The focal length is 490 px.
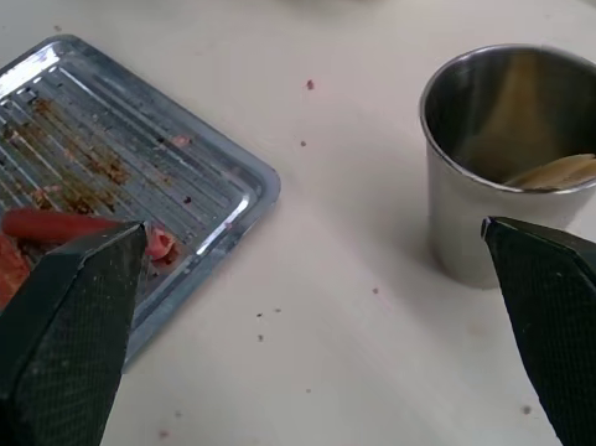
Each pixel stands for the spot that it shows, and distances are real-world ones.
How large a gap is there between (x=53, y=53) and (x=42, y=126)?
7.0 centimetres

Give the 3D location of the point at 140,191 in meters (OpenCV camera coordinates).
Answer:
(-0.086, -0.018, 0.267)

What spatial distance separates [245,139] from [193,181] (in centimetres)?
4.5

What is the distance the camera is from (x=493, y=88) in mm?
180

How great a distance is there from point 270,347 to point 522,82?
15.0 centimetres

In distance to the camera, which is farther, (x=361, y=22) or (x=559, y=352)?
(x=361, y=22)

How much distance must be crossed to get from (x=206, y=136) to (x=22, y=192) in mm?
111

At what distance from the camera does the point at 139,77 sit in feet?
1.086

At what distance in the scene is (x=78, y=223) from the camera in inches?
9.60

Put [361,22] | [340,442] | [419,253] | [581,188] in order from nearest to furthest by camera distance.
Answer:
[581,188], [340,442], [419,253], [361,22]

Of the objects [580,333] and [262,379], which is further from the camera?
[262,379]

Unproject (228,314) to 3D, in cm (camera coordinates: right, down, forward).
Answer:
(-3.3, 4.2, 23.3)

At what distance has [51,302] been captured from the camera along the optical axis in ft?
0.217

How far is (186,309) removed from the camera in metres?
0.236

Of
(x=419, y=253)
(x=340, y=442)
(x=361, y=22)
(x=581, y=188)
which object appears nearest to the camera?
(x=581, y=188)

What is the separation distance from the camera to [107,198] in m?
0.267

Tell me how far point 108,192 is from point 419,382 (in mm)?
186

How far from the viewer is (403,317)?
221 mm

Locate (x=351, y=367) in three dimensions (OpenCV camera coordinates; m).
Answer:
(0.023, 0.062, 0.214)

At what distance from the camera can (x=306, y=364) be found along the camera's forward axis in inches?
8.56

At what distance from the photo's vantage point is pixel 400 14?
0.324m

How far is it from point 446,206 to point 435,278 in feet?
0.193

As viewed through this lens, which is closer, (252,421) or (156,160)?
(252,421)
